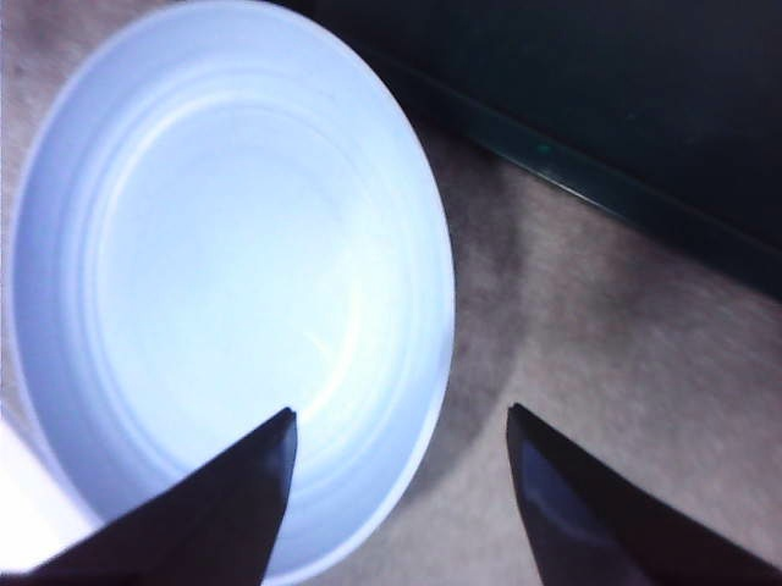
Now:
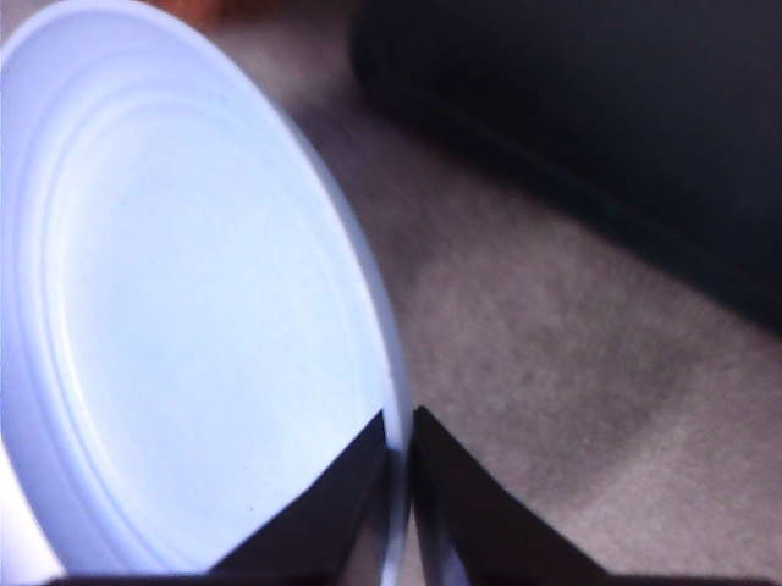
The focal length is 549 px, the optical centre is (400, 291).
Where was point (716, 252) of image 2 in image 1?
[662, 204]
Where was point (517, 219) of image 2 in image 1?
[449, 179]
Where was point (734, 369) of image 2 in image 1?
[687, 335]
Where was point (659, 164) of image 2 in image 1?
[597, 107]
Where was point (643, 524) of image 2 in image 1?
hidden
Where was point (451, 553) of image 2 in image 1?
on the gripper
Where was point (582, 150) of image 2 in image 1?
[513, 97]
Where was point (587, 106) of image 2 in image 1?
[516, 46]
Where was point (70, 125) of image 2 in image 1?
out of view
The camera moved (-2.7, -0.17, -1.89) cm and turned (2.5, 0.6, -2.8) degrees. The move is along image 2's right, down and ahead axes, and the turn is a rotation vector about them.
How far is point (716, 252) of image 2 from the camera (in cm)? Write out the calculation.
Match in image 1: (662, 204)
Lens distortion: small
Corrected for the turn = (662, 204) rotated by (-2.5, -0.6, 2.8) degrees = (657, 241)
Shift in x = 657 - 716 = -59 px
Pixels from centre = 657 - 400 = 257 px
Depth = (focal length × move right - pixels from centre × move ahead) / shift = (549 × (-2.7) - 257 × (-1.89)) / (-59) = (-1482.3 - (-485.73)) / (-59) = -996.57 / (-59) = 16.9 cm
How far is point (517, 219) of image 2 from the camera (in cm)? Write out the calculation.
Match in image 1: (449, 179)
Lens distortion: small
Corrected for the turn = (449, 179) rotated by (-2.5, -0.6, 2.8) degrees = (448, 206)
Shift in x = 448 - 517 = -69 px
Pixels from centre = 448 - 400 = 48 px
Depth = (focal length × move right - pixels from centre × move ahead) / shift = (549 × (-2.7) - 48 × (-1.89)) / (-69) = (-1482.3 - (-90.72)) / (-69) = -1391.58 / (-69) = 20.2 cm
